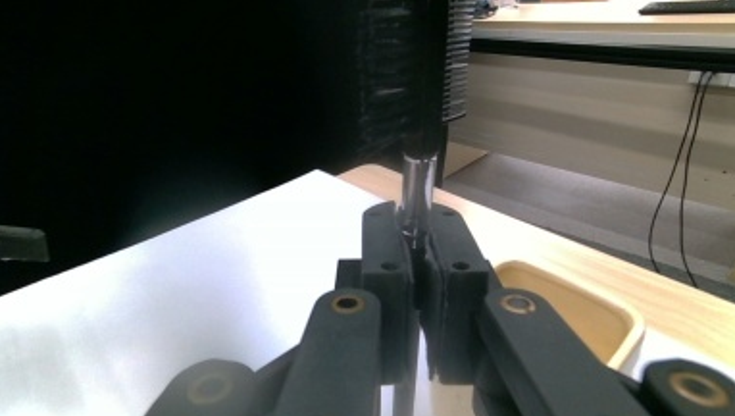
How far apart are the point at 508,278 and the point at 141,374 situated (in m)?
0.29

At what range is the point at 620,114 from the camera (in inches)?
49.73

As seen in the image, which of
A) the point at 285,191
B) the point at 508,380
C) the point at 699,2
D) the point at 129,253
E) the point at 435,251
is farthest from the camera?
the point at 699,2

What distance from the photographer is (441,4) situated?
0.07 metres

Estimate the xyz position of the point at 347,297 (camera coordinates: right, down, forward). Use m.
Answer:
(-0.003, 0.015, 0.069)

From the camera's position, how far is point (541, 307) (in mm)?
69

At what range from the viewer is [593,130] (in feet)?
4.41

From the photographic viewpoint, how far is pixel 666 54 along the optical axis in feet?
2.65

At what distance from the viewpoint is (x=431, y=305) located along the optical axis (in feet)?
0.27

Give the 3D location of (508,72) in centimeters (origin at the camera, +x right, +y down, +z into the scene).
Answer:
(50.5, -48.4, 148.5)

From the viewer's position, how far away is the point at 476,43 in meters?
1.14

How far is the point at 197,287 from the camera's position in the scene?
0.42 metres

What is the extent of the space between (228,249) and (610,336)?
392 mm

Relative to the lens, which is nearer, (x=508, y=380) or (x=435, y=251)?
(x=508, y=380)

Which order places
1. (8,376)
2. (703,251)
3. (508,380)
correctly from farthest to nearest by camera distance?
(703,251) > (8,376) > (508,380)

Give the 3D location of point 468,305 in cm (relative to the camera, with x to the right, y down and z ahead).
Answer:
(1.9, 1.8, 7.6)

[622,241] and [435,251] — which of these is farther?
[622,241]

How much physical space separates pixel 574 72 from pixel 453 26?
4.775 feet

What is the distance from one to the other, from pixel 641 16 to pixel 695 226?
0.66 m

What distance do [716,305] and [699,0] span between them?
131.5cm

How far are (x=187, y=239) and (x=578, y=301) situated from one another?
0.44 m

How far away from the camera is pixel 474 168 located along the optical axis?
2.05 m

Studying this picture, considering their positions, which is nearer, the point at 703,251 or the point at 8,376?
the point at 8,376
